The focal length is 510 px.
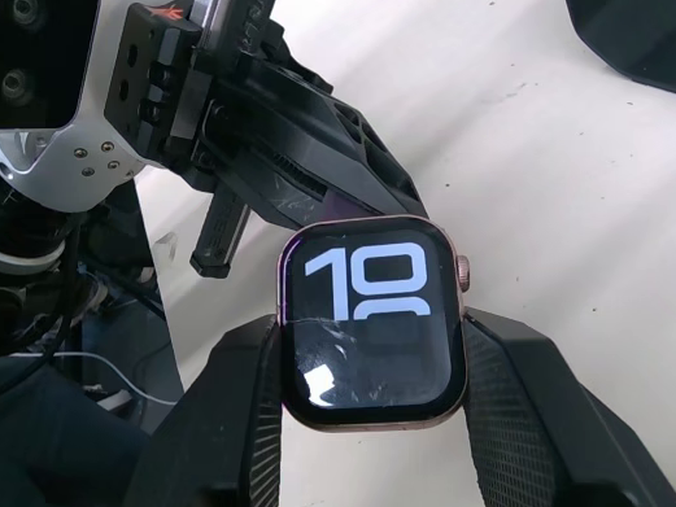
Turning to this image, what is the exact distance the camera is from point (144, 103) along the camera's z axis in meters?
0.133

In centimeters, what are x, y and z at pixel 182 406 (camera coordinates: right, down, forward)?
(-2.1, 2.1, 6.9)

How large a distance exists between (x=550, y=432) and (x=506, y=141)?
200 mm

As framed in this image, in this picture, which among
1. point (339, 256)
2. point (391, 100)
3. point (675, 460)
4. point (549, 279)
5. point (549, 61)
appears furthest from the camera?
point (391, 100)

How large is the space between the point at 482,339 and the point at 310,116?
68mm

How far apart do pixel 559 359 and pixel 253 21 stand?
106mm

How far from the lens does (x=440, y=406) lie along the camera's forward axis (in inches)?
3.41

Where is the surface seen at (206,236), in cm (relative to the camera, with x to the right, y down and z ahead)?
(-4.0, -0.5, 15.6)

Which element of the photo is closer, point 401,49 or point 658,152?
point 658,152

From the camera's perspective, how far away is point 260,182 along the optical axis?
0.438 feet

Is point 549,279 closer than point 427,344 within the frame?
No

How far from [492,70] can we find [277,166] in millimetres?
191

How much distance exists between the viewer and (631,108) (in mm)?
212

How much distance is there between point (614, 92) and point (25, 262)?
281mm

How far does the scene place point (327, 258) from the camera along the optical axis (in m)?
0.101

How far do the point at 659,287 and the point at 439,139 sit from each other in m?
0.135

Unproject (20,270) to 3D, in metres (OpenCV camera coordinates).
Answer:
(-0.157, 0.008, 0.243)

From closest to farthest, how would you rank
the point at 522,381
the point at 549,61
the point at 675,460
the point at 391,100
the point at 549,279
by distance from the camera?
the point at 522,381, the point at 675,460, the point at 549,279, the point at 549,61, the point at 391,100

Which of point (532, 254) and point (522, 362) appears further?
point (532, 254)

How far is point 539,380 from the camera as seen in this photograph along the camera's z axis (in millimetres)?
71

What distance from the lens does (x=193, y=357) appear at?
27.7 centimetres

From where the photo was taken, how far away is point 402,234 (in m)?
0.101

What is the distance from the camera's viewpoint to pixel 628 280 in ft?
0.562
